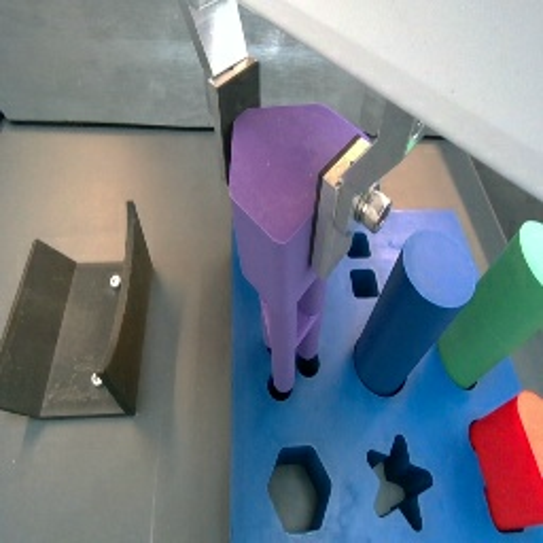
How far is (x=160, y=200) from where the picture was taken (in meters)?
0.392

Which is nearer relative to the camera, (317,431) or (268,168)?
(268,168)

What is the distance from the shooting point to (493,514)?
222mm

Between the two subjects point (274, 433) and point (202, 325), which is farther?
point (202, 325)

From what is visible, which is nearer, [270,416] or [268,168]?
[268,168]

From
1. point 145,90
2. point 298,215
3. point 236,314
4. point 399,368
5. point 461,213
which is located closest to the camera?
point 298,215

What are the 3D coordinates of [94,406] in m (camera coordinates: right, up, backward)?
(-0.146, -0.086, -0.280)

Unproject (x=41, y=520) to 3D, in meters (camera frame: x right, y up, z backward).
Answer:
(-0.170, -0.142, -0.249)

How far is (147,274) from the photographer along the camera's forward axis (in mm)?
330

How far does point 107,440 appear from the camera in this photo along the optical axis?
0.276 m

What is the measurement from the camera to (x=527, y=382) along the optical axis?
0.317 metres

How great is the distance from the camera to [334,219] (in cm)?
12.0

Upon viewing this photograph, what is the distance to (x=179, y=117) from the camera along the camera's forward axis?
1.444 feet

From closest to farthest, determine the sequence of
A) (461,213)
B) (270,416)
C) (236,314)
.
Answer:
(270,416) → (236,314) → (461,213)

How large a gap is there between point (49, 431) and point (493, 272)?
13.85 inches

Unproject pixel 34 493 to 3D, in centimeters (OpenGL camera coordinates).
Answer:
(-18.0, -13.0, -25.7)

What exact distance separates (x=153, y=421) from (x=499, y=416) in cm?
26.1

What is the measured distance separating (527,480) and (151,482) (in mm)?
259

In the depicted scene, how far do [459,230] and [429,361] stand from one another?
121mm

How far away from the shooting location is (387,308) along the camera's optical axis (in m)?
0.205

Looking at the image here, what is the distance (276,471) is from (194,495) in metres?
0.068

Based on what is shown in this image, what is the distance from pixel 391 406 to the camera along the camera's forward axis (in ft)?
0.821

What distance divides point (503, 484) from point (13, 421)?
374mm
